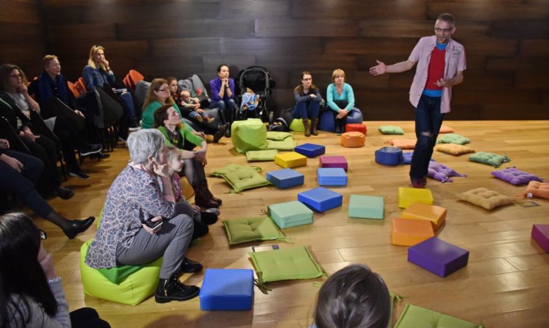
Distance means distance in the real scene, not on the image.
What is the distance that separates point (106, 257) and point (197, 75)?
5206 millimetres

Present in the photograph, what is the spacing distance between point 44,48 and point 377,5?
5.42 metres

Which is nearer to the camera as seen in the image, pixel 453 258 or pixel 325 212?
pixel 453 258

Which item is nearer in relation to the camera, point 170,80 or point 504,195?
point 504,195

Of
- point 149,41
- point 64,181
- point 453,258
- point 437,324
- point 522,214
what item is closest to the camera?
point 437,324

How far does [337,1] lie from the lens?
7.25 meters

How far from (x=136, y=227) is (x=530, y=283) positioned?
2421 mm

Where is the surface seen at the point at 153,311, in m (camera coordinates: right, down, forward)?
(-0.69, 0.84, 2.48)

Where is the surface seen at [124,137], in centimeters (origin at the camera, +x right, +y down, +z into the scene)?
(-207, -37, 606)

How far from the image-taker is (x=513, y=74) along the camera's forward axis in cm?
774

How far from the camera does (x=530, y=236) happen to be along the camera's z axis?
3.35 metres

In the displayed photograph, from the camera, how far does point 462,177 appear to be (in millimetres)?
4684

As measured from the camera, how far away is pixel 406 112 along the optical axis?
7.77m

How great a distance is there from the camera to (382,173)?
15.9ft

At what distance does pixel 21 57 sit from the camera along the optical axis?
604 centimetres

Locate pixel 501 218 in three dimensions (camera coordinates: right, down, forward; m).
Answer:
(1.90, 0.45, 3.67)

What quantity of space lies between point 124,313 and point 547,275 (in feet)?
8.61

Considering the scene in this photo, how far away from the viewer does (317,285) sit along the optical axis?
2.70m

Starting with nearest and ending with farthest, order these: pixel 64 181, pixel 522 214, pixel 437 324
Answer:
1. pixel 437 324
2. pixel 522 214
3. pixel 64 181

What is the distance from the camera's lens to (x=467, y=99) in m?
7.78

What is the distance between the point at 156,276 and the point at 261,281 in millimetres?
634

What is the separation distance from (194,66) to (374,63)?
3072 millimetres

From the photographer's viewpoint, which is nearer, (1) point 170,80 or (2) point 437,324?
(2) point 437,324
